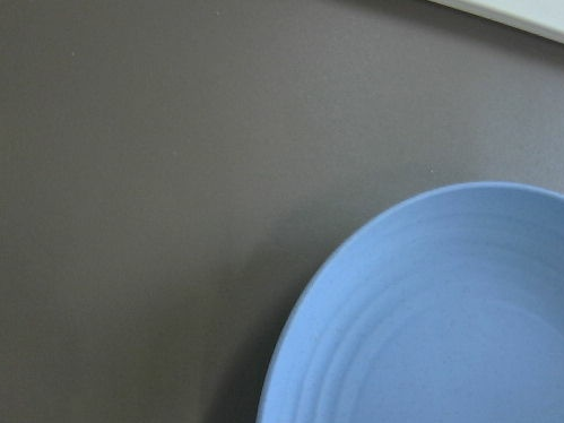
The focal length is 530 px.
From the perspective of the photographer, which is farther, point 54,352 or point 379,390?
point 379,390

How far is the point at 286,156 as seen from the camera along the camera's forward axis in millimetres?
236

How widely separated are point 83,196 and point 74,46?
0.219ft

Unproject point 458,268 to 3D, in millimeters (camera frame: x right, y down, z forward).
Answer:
(78, 25, 238)

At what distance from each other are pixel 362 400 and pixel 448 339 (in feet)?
0.16

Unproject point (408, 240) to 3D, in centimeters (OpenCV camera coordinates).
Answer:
(5.3, 1.2, 22.2)

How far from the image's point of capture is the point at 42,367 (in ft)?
0.60

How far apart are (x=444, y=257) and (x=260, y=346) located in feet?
0.30

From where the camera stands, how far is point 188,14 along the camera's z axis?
0.793 feet

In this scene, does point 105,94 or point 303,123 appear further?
point 303,123

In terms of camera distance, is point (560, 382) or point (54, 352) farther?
point (560, 382)

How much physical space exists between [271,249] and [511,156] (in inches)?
5.47

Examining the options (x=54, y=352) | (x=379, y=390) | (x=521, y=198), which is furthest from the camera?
(x=521, y=198)

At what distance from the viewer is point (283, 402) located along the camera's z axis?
7.16 inches

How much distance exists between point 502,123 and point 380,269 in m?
0.12

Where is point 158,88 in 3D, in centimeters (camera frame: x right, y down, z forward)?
(-5.4, -5.3, 22.7)

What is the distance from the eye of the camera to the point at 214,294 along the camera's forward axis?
20.9 cm

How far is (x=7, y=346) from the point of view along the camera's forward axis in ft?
0.59

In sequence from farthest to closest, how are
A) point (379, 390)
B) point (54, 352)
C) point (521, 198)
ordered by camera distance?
point (521, 198)
point (379, 390)
point (54, 352)

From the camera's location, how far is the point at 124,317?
19.6 cm

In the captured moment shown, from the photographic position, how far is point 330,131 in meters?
0.25

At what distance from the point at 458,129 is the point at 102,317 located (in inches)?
7.51

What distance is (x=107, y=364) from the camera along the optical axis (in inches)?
7.46
